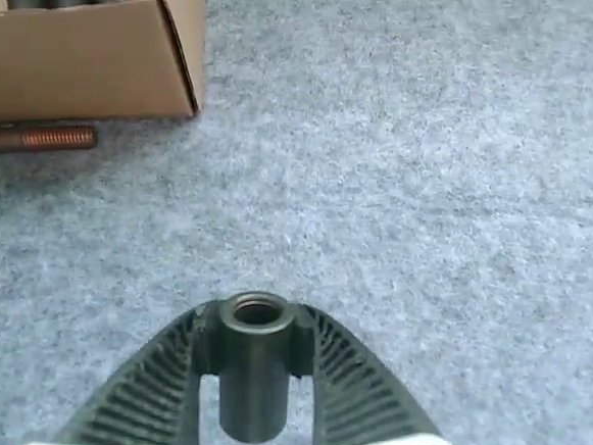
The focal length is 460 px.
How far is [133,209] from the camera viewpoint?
182 millimetres

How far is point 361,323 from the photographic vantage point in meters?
0.17

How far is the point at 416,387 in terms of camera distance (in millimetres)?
159

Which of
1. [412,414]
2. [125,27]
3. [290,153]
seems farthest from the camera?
[290,153]

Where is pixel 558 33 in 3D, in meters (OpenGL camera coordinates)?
(0.126, 0.091, -0.223)

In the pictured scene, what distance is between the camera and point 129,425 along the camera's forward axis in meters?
0.08

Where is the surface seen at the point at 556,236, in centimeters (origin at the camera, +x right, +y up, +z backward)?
(10.2, -0.5, -18.2)

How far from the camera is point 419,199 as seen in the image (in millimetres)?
187

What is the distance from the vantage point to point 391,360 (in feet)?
0.53

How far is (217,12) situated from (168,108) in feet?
0.21

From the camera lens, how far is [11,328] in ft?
0.54

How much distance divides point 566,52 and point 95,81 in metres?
0.21

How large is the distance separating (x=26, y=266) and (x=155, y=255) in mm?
47

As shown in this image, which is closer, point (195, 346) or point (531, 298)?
point (195, 346)

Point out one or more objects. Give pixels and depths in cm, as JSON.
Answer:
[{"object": "upright dark sleeve", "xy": [254, 383], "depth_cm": 10.9}]

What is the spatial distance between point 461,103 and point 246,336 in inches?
6.03

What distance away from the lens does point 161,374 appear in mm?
93

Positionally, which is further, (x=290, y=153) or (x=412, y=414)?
(x=290, y=153)
